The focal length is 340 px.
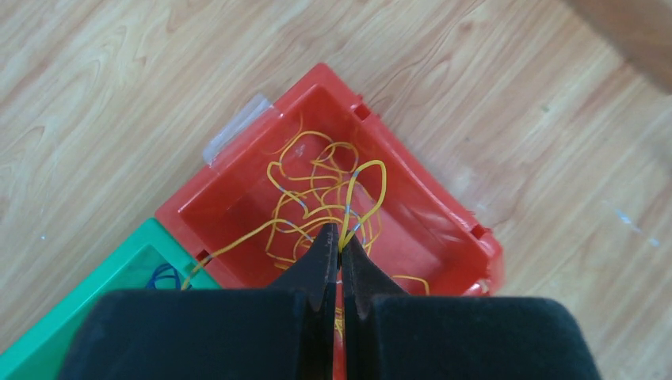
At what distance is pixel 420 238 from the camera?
253mm

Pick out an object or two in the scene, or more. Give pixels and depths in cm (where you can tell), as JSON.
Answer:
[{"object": "red bin", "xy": [425, 177], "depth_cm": 18.1}, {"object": "yellow wire", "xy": [384, 184]}]

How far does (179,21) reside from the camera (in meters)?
0.253

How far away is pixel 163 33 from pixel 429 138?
0.213 metres

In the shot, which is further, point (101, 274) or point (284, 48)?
point (284, 48)

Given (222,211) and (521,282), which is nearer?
(222,211)

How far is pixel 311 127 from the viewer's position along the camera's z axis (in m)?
0.235

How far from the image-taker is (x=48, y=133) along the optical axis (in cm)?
24.8

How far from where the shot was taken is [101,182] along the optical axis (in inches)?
9.83

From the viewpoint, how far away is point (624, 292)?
26.4cm

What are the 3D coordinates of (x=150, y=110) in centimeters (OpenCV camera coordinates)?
(-14.2, -6.2, 25.1)

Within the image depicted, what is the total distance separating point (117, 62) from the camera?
0.251 meters

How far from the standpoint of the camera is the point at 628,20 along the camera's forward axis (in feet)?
0.803

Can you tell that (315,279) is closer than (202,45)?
Yes

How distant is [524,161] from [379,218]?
0.122 m

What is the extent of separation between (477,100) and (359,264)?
210mm

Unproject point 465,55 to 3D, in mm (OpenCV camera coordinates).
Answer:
(95, -106, 261)

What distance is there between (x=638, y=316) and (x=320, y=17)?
0.337 meters
